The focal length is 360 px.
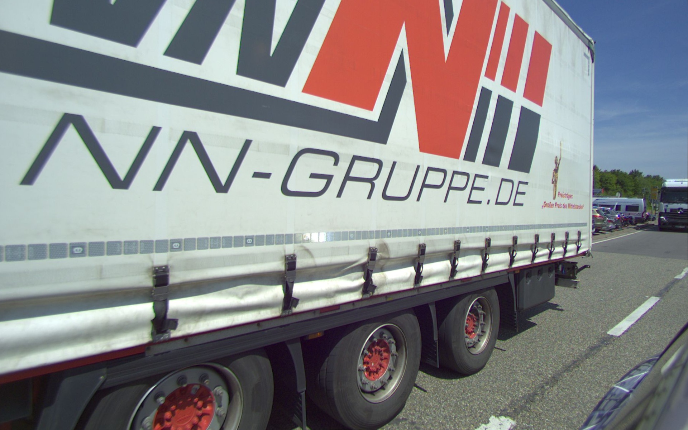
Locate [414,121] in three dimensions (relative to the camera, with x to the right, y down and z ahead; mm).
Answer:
(464, -533, 2209)

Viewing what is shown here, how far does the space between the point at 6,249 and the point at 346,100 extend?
4.86ft

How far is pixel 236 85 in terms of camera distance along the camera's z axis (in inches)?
58.2

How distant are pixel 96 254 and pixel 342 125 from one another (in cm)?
116

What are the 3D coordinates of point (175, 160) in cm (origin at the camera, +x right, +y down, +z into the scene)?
(-66, -20, 144)

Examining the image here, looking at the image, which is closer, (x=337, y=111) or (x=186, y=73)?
(x=186, y=73)

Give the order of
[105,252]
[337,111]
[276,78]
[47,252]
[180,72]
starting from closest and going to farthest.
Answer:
1. [47,252]
2. [105,252]
3. [180,72]
4. [276,78]
5. [337,111]

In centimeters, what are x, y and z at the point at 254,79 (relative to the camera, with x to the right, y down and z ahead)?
(-36, -54, 151)

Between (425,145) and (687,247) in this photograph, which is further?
(687,247)

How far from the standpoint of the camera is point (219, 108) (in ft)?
4.88

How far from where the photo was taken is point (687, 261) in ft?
36.4

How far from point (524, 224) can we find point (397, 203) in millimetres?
2165

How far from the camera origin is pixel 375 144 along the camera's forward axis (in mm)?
1918

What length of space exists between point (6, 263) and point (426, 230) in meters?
2.39

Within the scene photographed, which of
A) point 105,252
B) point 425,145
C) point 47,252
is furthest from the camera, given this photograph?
point 425,145

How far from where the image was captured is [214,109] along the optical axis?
1.47m

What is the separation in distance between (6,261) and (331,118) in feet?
4.35

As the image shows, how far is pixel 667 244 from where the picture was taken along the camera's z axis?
16068mm

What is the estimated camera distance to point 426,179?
249 centimetres

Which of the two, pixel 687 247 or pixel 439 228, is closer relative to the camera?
pixel 439 228

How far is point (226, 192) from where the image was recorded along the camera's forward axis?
5.19ft

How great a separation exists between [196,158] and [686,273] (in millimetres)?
11989

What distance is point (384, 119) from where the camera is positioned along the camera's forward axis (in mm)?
2004
